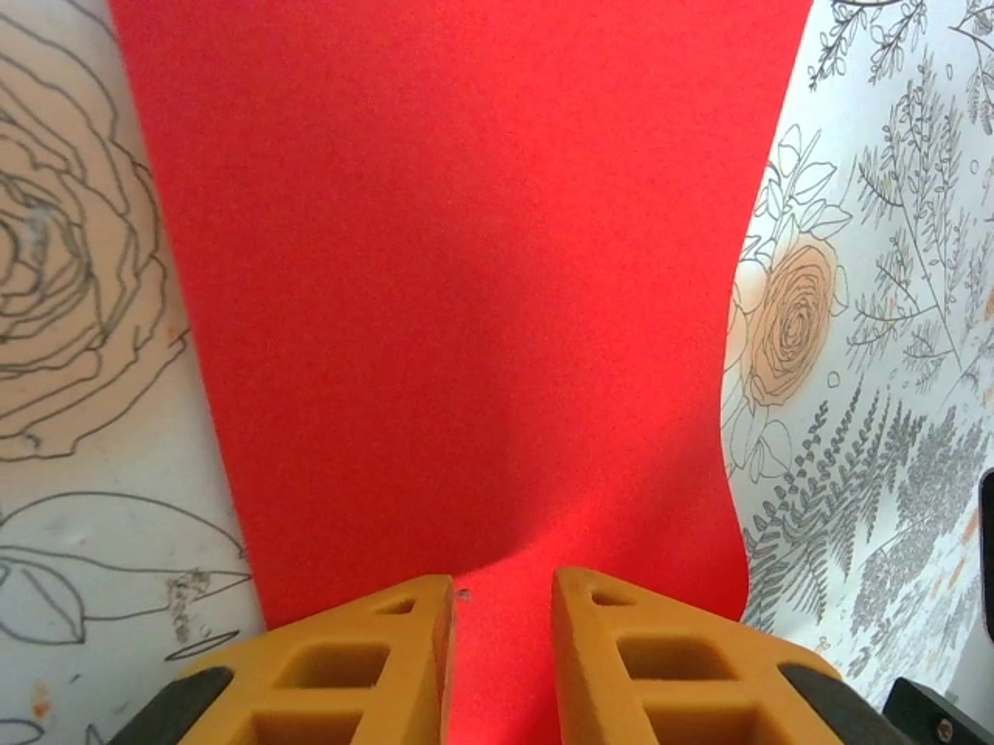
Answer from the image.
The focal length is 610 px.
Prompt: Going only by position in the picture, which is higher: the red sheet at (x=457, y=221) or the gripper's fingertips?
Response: the red sheet at (x=457, y=221)

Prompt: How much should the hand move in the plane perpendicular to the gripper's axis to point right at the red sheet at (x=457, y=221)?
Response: 0.2 inches to the left; 2.2 inches up

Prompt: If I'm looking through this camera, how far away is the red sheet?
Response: approx. 3.0 inches

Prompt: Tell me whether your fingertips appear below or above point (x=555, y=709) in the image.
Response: above

